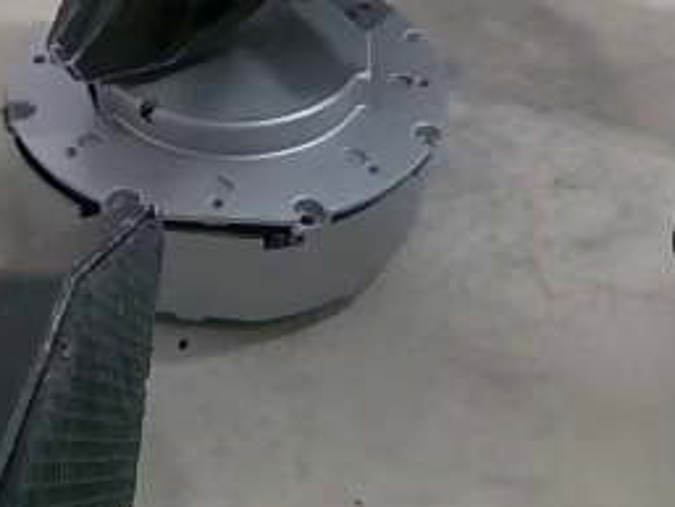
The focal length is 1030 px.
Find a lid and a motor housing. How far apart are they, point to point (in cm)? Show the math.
Lid: pixel (324, 82), depth ≈ 22.3 cm
Motor housing: pixel (274, 266), depth ≈ 20.8 cm
Difference in the image plane ≈ 3.9 cm
Depth difference = 22.3 - 20.8 = 1.5 cm
Straight-line distance = √(difference in the image plane² + depth difference²) = √(3.9² + 1.5²) = 4.2 cm
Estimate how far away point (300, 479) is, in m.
0.198
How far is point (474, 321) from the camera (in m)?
0.234
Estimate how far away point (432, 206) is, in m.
0.261
